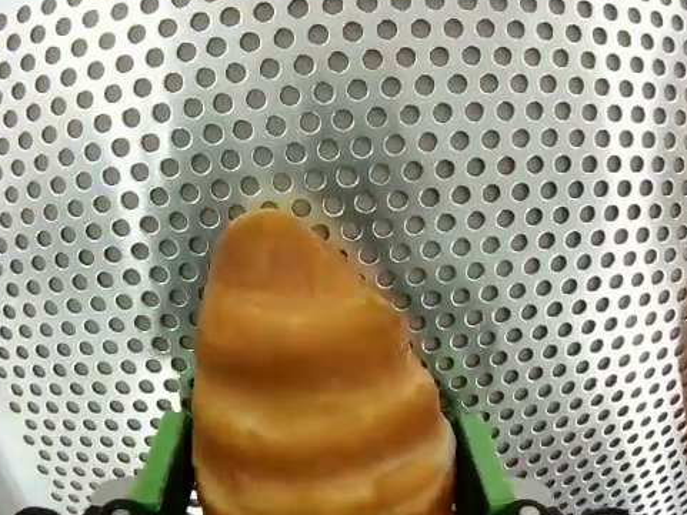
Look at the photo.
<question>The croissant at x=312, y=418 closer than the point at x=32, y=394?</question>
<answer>yes</answer>
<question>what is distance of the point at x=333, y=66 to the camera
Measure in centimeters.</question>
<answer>11.8 cm</answer>
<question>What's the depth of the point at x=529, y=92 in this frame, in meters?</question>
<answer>0.120 m</answer>
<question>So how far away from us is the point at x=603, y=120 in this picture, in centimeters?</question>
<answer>12.3 cm</answer>
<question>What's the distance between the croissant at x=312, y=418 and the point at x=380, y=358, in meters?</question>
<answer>0.020 m</answer>
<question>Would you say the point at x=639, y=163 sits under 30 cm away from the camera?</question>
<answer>yes</answer>
